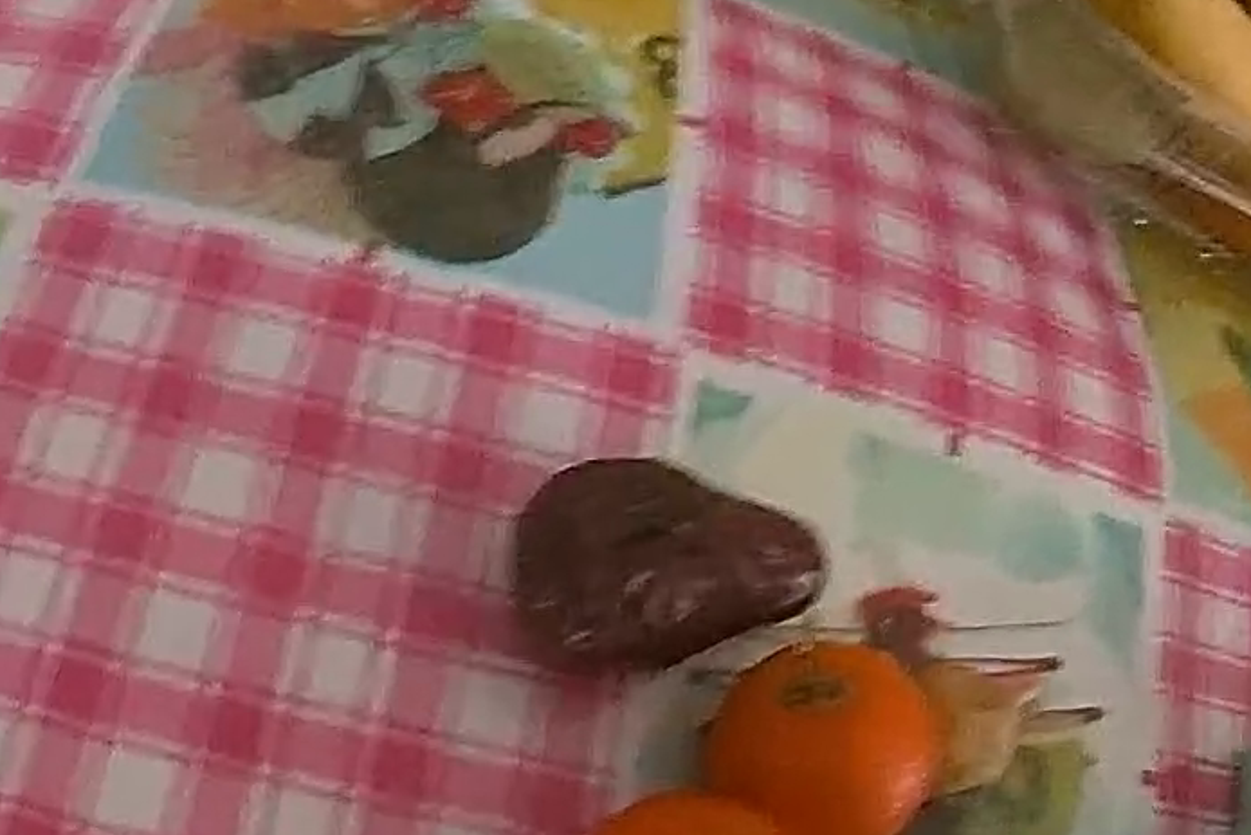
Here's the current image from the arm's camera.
Is the small orange at 824,738 neither right of the centre nor in the exact middle of the photo?
a. no b. yes
a
To push the dark wrinkled fruit at 635,567 toward the small orange at 824,738, should I put my hand on the left or right side of the dark wrinkled fruit at 635,567, as seen from the camera?
a. left b. right
a
Plotting raw top-origin pixel (x, y) centers on a standard y-up chart, which point sits nearer the chart's bottom, the dark wrinkled fruit at 635,567 or the small orange at 824,738?
a. the dark wrinkled fruit b. the small orange
a
With pixel rows counted downward from the top edge, which has the larger row number, the small orange at 824,738 or the dark wrinkled fruit at 635,567?
a. the small orange b. the dark wrinkled fruit
a
